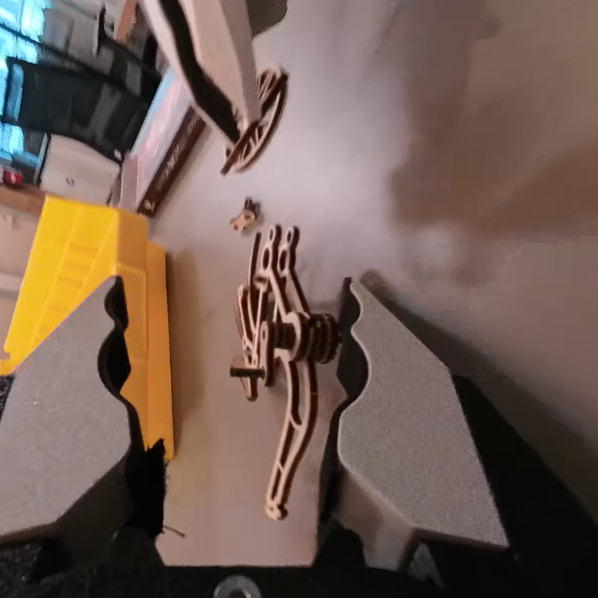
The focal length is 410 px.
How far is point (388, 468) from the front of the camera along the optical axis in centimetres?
7.2

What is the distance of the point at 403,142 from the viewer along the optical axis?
16.4cm

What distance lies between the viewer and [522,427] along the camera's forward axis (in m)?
0.11

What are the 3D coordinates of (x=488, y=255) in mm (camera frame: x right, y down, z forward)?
(52, -12, 127)

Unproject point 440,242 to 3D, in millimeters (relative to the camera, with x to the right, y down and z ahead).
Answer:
(43, -17, 141)

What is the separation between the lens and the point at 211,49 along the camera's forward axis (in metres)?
0.14

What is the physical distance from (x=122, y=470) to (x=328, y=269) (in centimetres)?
12.9

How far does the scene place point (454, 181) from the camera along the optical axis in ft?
0.47

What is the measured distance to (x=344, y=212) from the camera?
7.07 inches

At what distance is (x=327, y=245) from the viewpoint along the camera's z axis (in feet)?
0.60

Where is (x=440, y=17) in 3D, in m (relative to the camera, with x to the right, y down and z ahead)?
(0.049, -0.102, 0.166)

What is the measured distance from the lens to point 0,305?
147.09 inches

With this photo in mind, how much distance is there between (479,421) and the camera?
8.5 centimetres

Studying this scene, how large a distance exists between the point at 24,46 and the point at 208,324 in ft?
20.81
